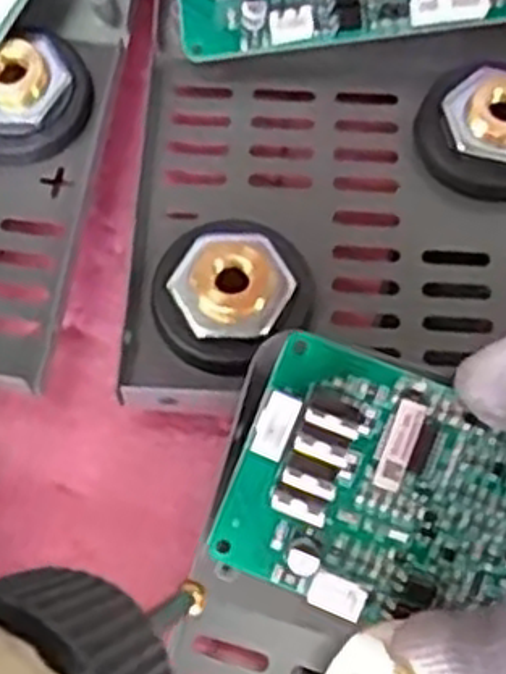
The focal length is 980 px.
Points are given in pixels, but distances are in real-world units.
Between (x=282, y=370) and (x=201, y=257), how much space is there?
4.5 centimetres

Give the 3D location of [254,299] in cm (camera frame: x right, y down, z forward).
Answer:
(0.0, -0.9, 22.6)

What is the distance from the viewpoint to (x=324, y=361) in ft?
0.662

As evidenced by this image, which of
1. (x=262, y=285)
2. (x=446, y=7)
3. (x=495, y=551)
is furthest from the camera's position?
(x=446, y=7)

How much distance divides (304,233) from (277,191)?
0.014 meters

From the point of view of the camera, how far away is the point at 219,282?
23.0 centimetres

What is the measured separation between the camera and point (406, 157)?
0.844 ft

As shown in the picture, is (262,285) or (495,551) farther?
(262,285)

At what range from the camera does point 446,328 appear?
0.780 feet

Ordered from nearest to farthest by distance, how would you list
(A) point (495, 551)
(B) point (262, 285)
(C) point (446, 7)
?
(A) point (495, 551)
(B) point (262, 285)
(C) point (446, 7)

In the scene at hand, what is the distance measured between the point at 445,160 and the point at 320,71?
0.145 feet

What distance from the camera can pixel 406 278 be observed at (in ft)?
0.800

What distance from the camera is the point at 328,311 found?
0.239 m

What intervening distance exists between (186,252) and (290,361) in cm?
4.8

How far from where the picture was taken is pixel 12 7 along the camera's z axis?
0.244m

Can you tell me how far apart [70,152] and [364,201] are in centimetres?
7.7

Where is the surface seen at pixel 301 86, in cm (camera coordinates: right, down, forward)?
(1.3, -6.8, 26.6)

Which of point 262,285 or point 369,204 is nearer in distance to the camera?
point 262,285

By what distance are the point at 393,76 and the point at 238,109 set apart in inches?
1.69

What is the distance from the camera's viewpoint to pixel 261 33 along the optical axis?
0.255m

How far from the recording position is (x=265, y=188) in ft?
0.831

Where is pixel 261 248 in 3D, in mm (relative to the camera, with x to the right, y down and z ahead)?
(2, -21, 233)

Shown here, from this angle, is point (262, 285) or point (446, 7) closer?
point (262, 285)
